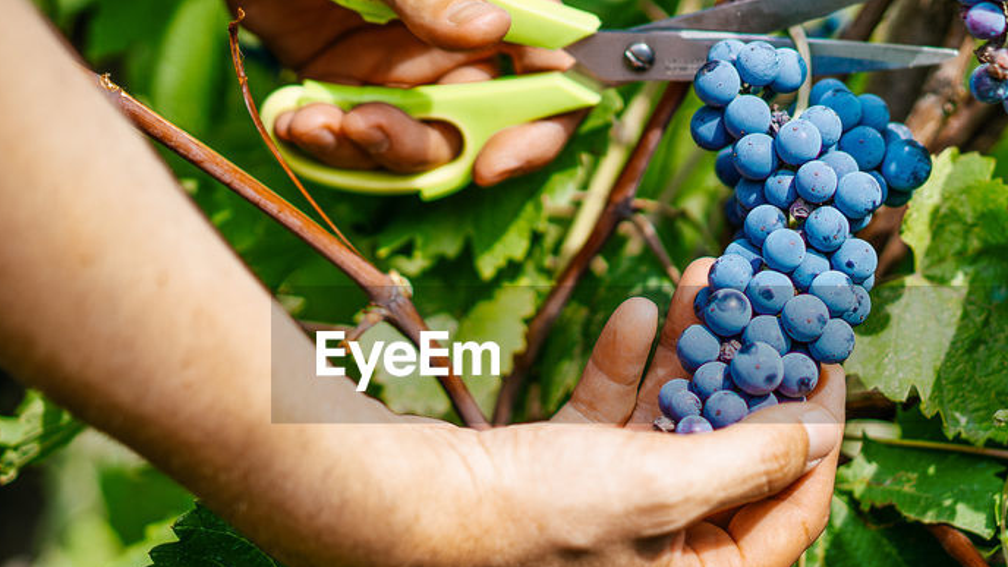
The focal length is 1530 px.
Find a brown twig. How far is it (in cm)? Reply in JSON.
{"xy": [302, 230], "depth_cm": 43.6}
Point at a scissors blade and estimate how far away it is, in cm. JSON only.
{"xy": [693, 49], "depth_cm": 48.0}
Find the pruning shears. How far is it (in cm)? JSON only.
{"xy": [553, 30], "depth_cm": 48.8}
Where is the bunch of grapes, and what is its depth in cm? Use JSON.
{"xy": [786, 232], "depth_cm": 42.1}
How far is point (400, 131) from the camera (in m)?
0.504
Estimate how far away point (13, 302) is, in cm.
32.3
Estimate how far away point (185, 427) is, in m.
0.343
